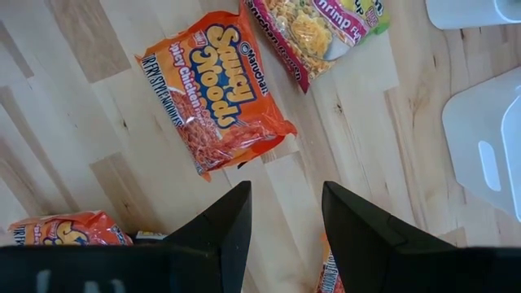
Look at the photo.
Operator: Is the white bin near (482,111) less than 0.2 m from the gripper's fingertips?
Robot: no
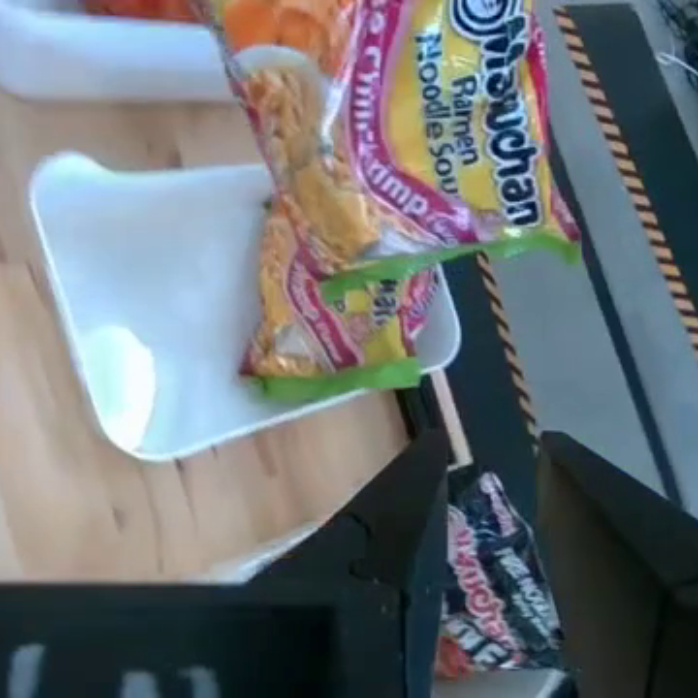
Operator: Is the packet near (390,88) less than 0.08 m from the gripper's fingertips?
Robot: no
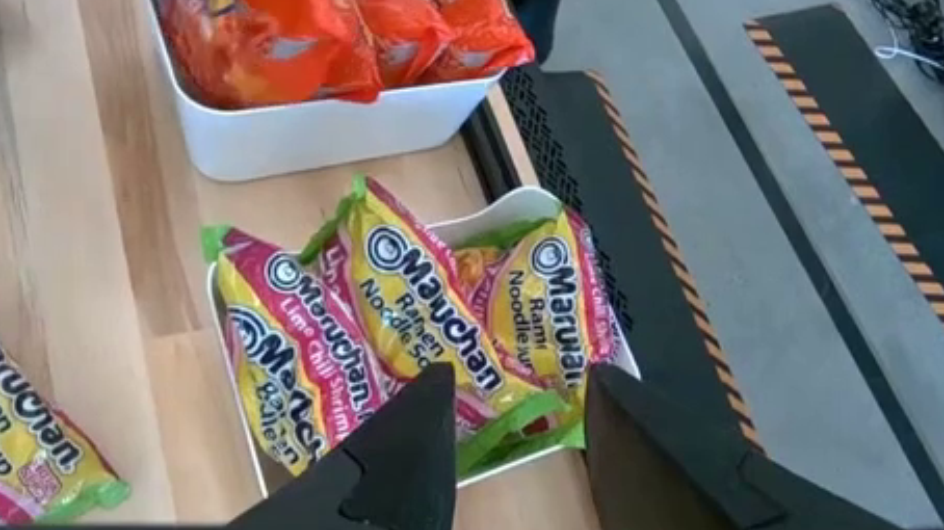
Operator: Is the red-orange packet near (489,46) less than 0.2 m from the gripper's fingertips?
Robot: no
